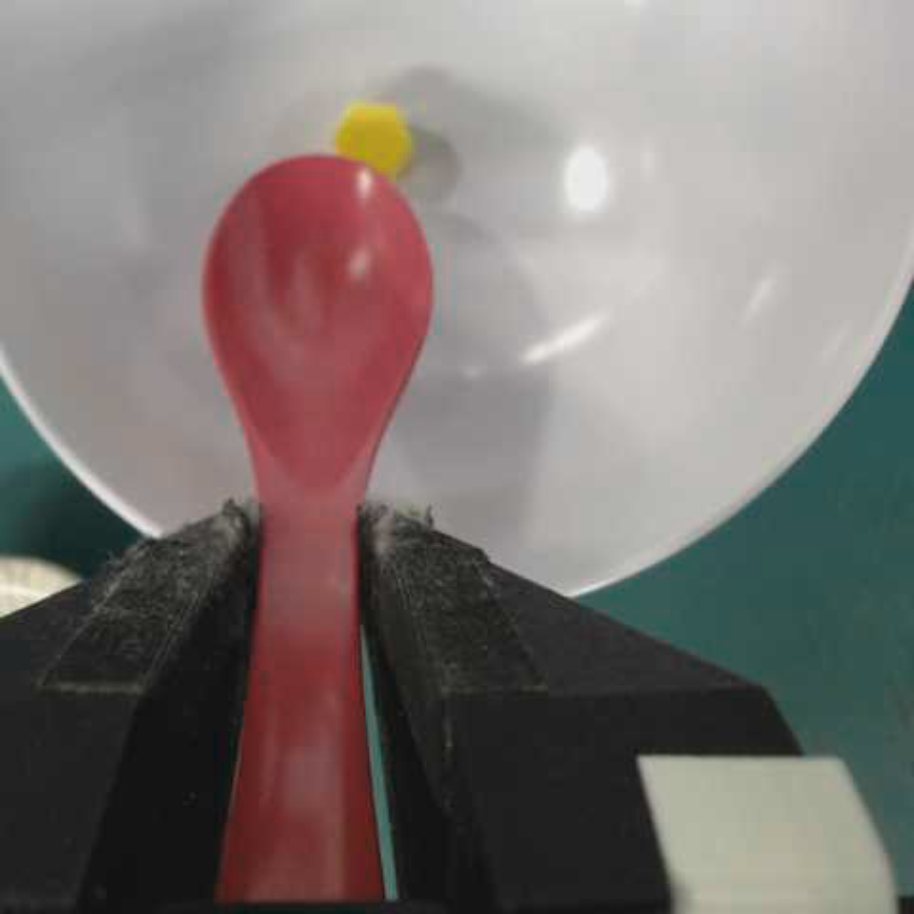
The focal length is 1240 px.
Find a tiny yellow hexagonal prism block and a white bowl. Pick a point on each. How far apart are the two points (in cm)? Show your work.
Tiny yellow hexagonal prism block: at (374, 138), depth ≈ 21.5 cm
White bowl: at (716, 288), depth ≈ 20.6 cm
Gap in the image plane ≈ 6.3 cm
Depth gap = 21.5 − 20.6 = 0.9 cm
Total distance = √(gap in the image plane² + depth gap²) = √(6.3² + 0.9²) = 6.4 cm
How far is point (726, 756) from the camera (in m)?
0.08
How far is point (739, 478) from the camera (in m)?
0.18
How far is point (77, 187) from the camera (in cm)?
20.9
